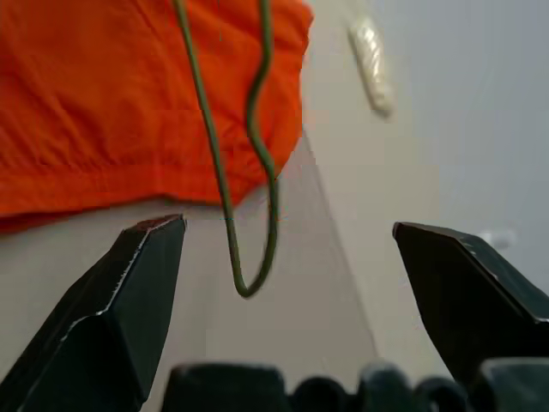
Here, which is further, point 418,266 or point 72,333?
point 418,266

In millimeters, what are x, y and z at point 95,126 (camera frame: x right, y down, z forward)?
(-92, -41, 177)

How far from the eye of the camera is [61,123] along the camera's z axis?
0.169 meters

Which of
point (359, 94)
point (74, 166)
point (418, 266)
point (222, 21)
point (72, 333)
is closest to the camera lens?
point (72, 333)

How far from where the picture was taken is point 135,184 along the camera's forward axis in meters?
0.183

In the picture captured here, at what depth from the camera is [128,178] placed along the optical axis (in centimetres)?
18.2

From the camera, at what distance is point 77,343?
0.055m

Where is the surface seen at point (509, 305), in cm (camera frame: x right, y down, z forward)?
(4.2, 1.8, 5.8)

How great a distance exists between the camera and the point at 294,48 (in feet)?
0.955

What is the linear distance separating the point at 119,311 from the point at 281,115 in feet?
0.761

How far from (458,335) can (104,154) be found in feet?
0.576

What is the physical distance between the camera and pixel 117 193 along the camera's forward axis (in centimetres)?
17.8

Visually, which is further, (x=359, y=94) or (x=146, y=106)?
(x=359, y=94)

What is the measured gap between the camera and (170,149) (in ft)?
0.648

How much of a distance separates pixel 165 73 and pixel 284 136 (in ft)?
0.321

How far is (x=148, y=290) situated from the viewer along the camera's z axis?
7.1cm

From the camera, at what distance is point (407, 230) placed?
95 mm

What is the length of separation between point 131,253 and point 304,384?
1.66 inches

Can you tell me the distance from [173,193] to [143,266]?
13.0 cm

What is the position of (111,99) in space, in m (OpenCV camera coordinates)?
(-0.087, -0.058, 0.184)

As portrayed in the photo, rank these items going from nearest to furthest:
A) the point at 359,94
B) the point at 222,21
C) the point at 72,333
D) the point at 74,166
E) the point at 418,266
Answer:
the point at 72,333 → the point at 418,266 → the point at 74,166 → the point at 222,21 → the point at 359,94

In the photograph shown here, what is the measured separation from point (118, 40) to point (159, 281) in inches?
6.98

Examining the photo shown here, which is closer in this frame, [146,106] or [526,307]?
[526,307]
